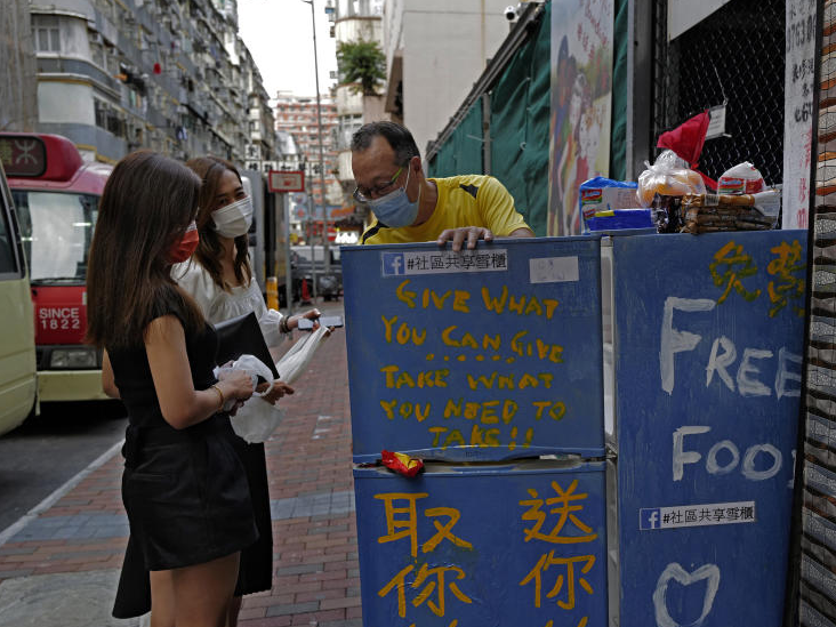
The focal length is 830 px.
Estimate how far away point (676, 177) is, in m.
2.404
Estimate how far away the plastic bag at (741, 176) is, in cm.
234.2
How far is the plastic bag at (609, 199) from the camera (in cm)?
266.4
